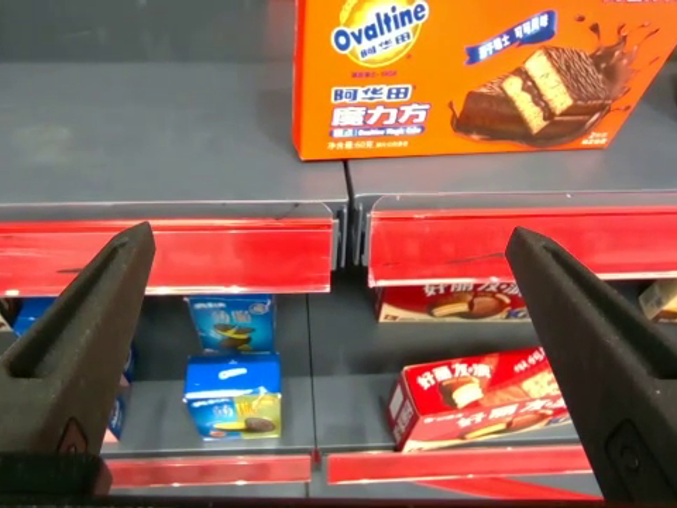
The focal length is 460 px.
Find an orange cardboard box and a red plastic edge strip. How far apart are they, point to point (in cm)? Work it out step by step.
Orange cardboard box: pixel (473, 71), depth ≈ 21.2 cm
Red plastic edge strip: pixel (233, 254), depth ≈ 23.5 cm
Difference across the image ≈ 14.2 cm
Depth difference = 23.5 - 21.2 = 2.3 cm
Distance = √(difference across the image² + depth difference²) = √(14.2² + 2.3²) = 14.4 cm
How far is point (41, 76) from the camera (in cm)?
29.9
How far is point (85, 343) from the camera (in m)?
0.084
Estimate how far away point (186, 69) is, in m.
0.305
